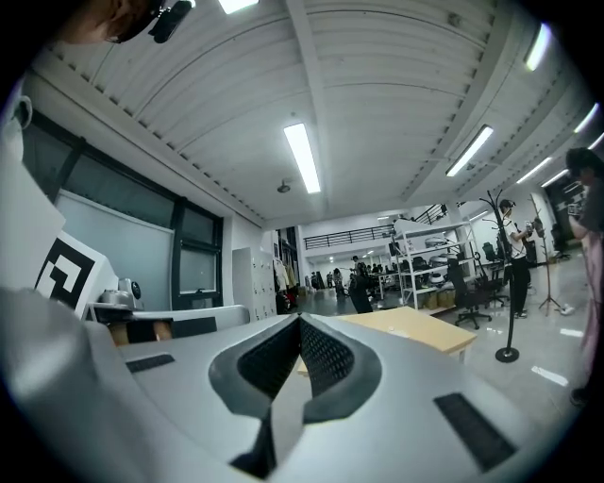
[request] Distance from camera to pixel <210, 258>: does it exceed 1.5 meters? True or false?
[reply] True
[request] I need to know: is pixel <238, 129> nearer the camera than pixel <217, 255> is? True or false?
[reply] True
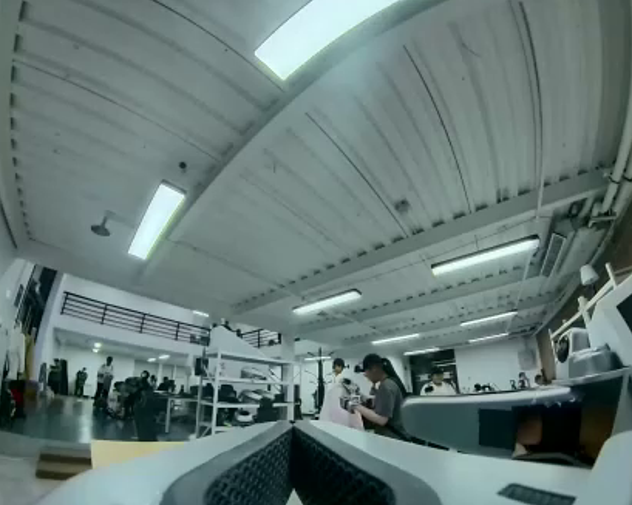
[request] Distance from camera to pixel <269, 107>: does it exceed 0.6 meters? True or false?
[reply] True
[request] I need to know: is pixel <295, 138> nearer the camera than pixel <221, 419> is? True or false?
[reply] True
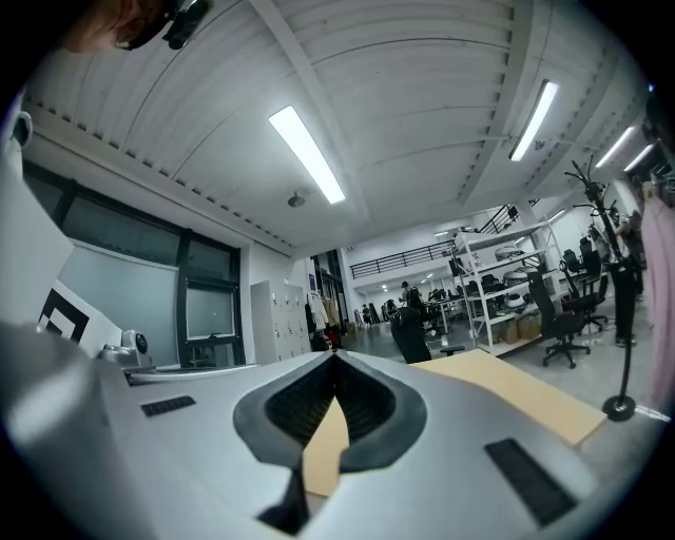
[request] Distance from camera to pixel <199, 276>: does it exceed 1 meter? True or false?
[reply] True
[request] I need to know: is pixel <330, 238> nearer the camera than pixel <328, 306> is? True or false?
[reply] True
